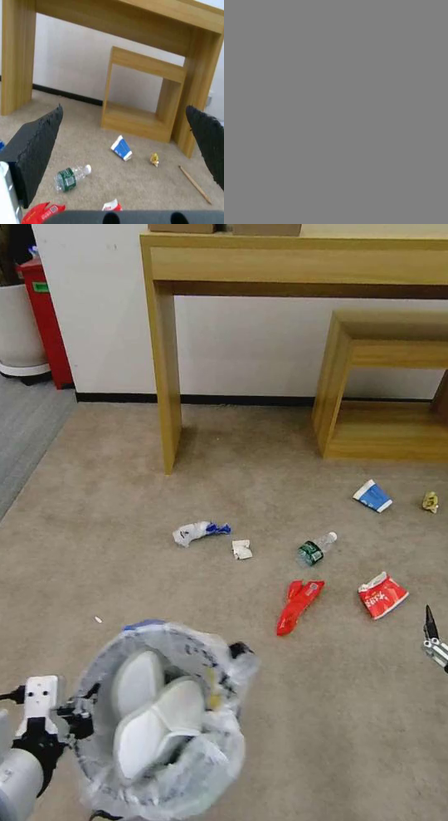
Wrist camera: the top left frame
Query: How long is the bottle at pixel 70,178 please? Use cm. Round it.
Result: 17
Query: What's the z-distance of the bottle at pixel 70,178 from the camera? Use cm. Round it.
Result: 63
